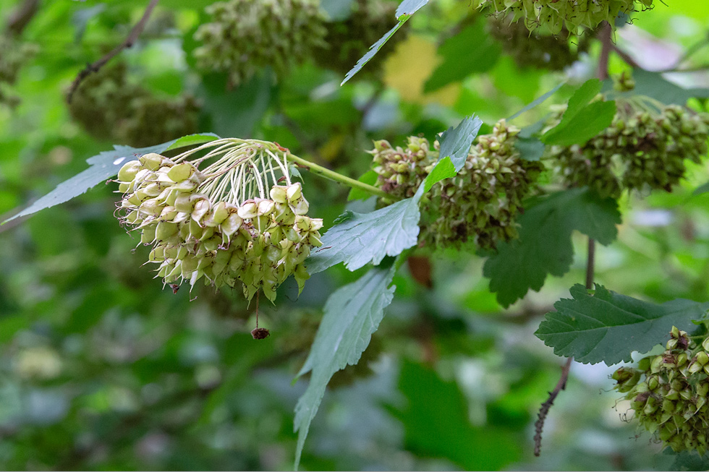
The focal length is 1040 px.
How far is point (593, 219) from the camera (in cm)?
25.9
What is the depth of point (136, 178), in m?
0.216
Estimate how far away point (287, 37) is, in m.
0.307
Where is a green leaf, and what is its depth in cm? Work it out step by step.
Pixel: (104, 171)
Edge pixels: (3, 221), (215, 134)
Apparent size = √((215 - 3)² + (221 - 134)²) = 229 px
Real size ≈ 5.2 cm
Distance from the camera = focal length × real size / apparent size = 1040 × 5.2 / 229 = 23.6 cm
